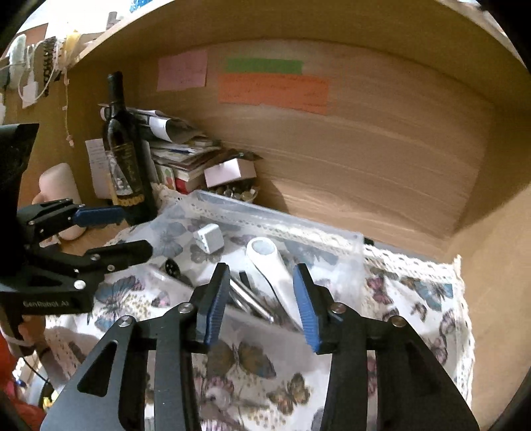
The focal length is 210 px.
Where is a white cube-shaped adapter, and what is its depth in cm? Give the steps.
Pixel: (209, 238)
Endpoints: (203, 226), (215, 252)
Apparent size = sqrt((215 - 203)^2 + (252 - 226)^2) = 29 px
Actual size ≈ 4.2 cm
Depth = focal length * actual size / apparent size = 210 * 4.2 / 29 = 30.4 cm
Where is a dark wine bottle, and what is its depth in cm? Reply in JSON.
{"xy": [128, 159], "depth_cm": 27.8}
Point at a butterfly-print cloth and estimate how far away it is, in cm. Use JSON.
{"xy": [252, 365], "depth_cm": 17.2}
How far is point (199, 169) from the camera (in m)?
0.352
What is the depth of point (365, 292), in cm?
24.7
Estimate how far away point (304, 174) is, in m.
0.364
